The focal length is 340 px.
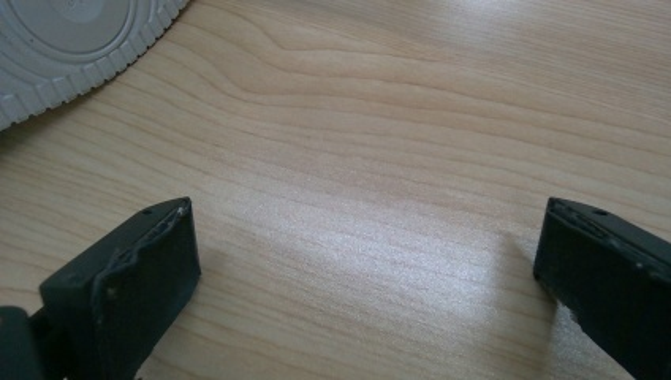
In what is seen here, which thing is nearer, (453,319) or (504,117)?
(453,319)

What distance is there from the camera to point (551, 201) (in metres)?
0.081

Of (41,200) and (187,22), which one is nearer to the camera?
(41,200)

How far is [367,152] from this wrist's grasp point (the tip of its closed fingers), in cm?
2.1

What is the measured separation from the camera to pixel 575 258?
0.239ft

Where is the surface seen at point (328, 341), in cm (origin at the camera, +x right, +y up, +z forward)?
(-0.1, -3.9, 9.0)

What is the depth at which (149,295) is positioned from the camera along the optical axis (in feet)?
0.220

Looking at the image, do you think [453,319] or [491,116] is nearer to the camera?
[453,319]

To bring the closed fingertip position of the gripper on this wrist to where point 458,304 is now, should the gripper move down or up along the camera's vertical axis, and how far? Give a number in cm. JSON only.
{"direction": "down", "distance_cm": 2.3}

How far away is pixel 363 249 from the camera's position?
0.330 feet

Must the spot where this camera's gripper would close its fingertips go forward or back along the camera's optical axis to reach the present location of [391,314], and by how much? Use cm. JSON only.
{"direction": "back", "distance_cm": 2.0}

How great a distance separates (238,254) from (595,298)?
87 millimetres

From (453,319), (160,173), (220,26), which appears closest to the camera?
(453,319)

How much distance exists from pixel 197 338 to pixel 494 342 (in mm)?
78

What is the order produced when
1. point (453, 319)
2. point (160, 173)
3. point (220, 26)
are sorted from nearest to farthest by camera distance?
point (453, 319) < point (160, 173) < point (220, 26)

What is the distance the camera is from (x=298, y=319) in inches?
3.63

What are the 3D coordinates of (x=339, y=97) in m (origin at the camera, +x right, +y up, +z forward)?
(0.002, 0.034, 0.126)

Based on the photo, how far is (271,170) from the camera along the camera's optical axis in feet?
0.369

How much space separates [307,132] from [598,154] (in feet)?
0.323

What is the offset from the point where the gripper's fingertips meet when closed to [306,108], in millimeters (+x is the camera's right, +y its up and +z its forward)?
(-19, 38, 11)

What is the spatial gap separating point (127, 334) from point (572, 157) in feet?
0.437

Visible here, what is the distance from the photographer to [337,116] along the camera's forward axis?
0.400 feet

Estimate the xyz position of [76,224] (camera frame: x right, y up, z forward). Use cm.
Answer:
(-7.9, -1.0, 10.5)

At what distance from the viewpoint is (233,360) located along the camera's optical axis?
0.289 ft

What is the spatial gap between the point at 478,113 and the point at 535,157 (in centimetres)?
2.4

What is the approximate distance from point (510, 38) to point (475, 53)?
0.058 feet

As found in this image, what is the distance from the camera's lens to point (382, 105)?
12.4cm
